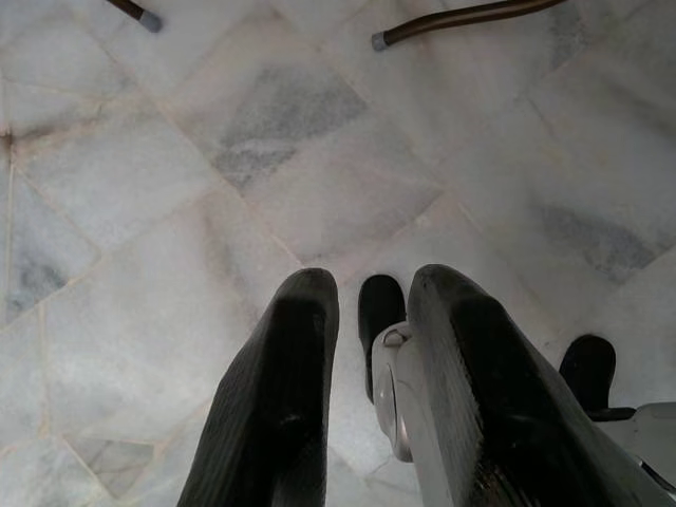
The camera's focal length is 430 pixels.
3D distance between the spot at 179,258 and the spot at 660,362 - 0.774 m
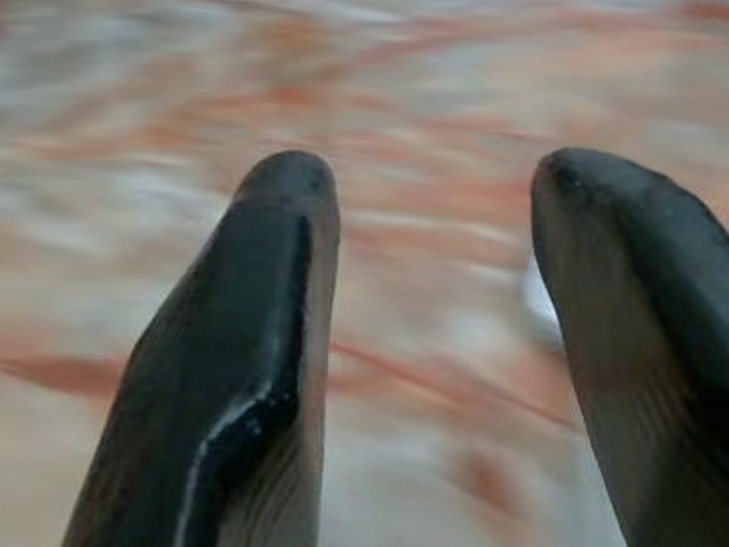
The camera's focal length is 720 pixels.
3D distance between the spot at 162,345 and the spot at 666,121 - 0.362 m
